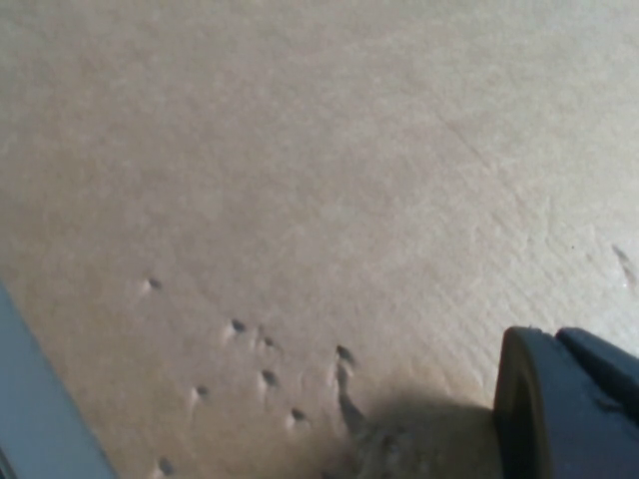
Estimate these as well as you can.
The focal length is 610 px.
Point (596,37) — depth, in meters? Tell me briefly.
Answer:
Estimated at 0.250 meters.
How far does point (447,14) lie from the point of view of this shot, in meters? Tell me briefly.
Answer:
Close to 0.227 meters.
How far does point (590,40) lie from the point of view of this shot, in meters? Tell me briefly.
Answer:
Depth: 0.248 meters.
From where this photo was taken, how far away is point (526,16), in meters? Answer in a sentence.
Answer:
I'd say 0.243 meters.
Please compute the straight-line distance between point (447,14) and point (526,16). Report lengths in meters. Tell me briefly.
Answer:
roughly 0.038 meters
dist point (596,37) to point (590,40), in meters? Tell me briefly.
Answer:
0.005 meters or so.
